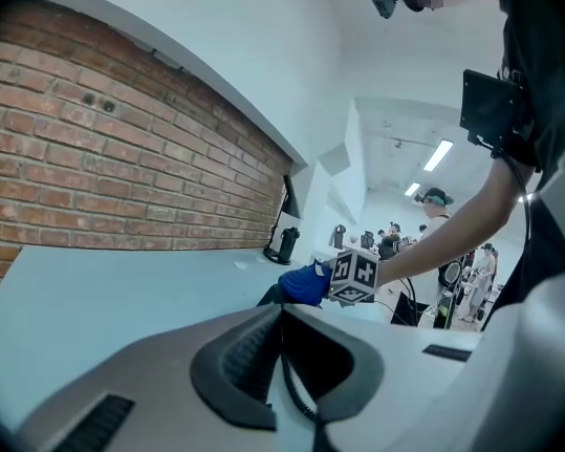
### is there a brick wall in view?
yes, there's a brick wall on the left.

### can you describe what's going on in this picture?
a person's arm reaches across a pale table toward something blue, with a black and white marker cube near their wrist. a brick wall runs along the left, and dark gripper fingers show at the bottom. other people and equipment are in the bright room in the background.

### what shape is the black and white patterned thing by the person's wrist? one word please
cube

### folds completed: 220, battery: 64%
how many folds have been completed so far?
220 folds

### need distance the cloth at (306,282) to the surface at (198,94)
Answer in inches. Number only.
29.9

